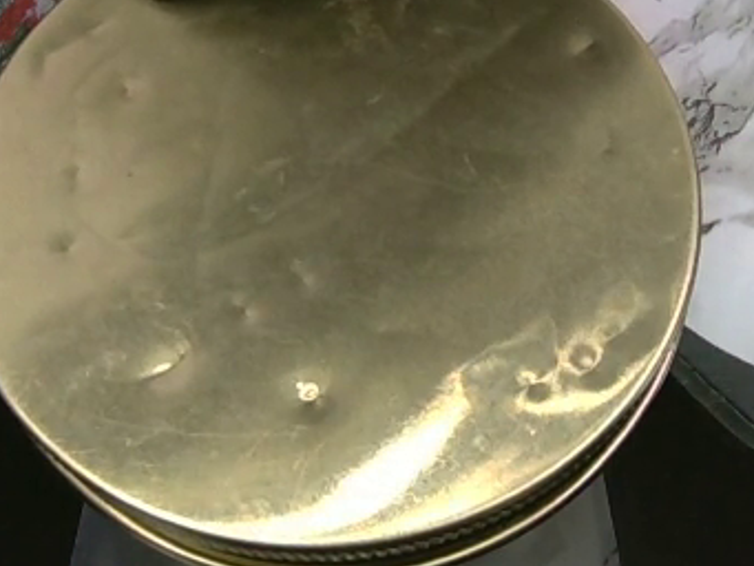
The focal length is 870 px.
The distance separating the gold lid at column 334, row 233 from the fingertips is 60 mm.
